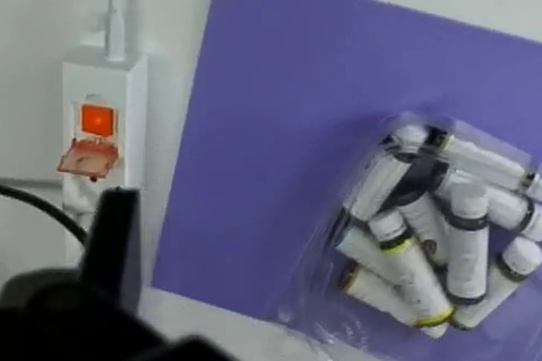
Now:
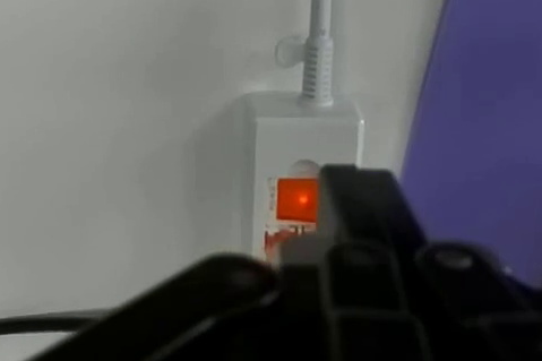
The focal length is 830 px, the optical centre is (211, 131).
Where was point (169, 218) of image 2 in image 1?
[34, 122]
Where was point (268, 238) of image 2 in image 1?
[75, 143]
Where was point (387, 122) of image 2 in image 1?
[176, 74]
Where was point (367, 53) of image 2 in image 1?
[160, 28]
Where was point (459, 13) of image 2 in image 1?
[221, 7]
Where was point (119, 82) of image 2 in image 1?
[0, 27]
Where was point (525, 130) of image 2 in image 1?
[270, 95]
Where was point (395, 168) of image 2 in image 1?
[182, 109]
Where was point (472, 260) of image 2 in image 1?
on the gripper
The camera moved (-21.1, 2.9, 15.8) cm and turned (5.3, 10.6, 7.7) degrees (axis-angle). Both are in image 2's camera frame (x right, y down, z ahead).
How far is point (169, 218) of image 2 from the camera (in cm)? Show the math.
Match in image 1: (34, 122)
Lens distortion: small
With the camera's turn undone = (34, 122) rotated by (-5.3, -10.6, -7.7) degrees = (-130, 237)
Shift in x = -130 - 169 = -299 px
Pixels from centre = -130 - 211 = -341 px
Depth = (focal length · move right - pixels from centre · move ahead) / shift = (830 · (-21.1) - (-341) · 15.8) / (-299) = (-17513 - (-5387.8)) / (-299) = -12125.2 / (-299) = 40.6 cm
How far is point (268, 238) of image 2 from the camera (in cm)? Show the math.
Match in image 1: (75, 143)
Lens distortion: small
With the camera's turn undone = (75, 143) rotated by (-5.3, -10.6, -7.7) degrees = (-82, 253)
Shift in x = -82 - 268 = -350 px
Pixels from centre = -82 - 211 = -293 px
Depth = (focal length · move right - pixels from centre · move ahead) / shift = (830 · (-21.1) - (-293) · 15.8) / (-350) = (-17513 - (-4629.4)) / (-350) = -12883.6 / (-350) = 36.8 cm
